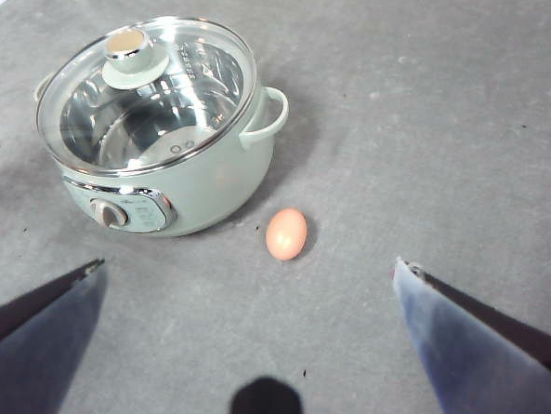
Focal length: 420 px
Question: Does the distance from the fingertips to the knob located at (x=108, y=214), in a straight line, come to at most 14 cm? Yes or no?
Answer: no

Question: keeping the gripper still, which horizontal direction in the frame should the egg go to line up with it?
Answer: left

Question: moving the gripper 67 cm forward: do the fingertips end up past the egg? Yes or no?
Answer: yes

